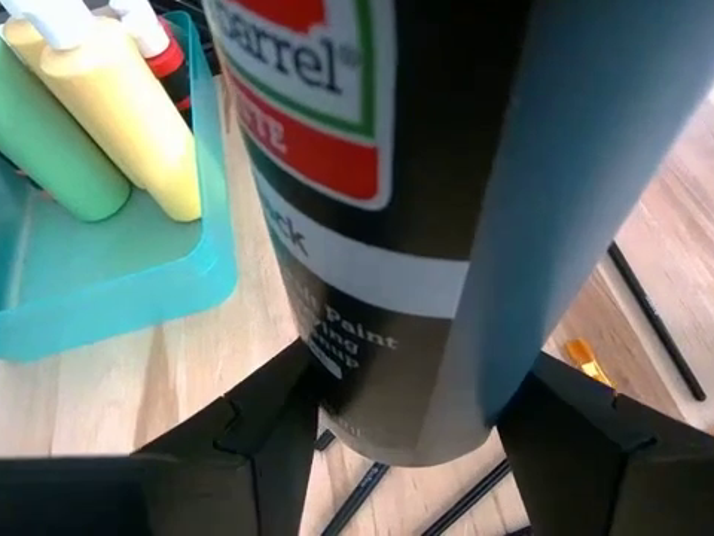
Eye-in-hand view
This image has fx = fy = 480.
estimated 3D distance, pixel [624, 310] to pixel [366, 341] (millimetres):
263
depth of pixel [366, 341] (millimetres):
62
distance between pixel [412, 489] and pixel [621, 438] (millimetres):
210
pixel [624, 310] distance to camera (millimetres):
275
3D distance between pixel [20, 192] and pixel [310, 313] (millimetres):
445
